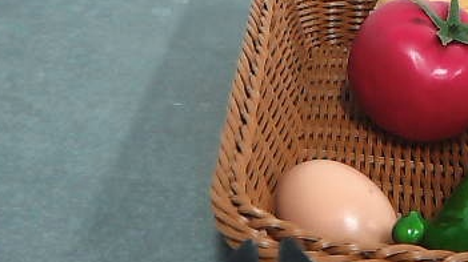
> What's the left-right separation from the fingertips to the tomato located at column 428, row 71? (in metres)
0.078 m to the right, roughly.
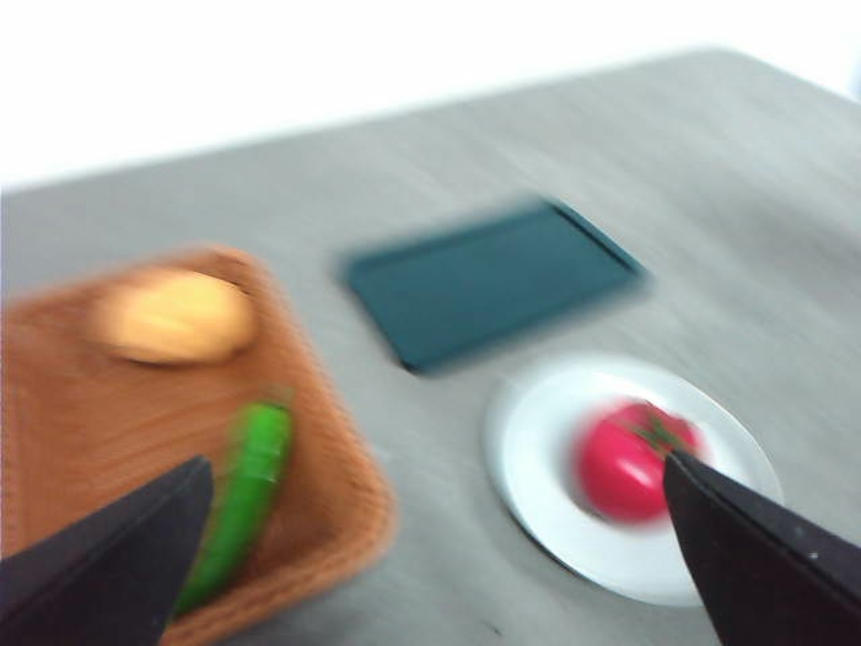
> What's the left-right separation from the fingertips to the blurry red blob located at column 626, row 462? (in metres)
0.109 m to the right, roughly.
